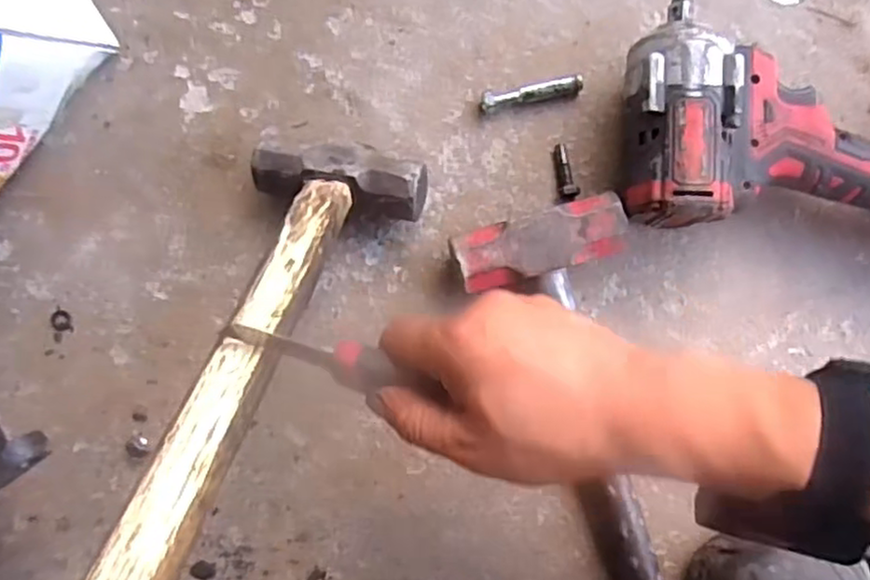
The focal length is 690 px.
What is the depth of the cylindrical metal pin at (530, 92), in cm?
45.2
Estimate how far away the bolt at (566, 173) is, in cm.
45.2
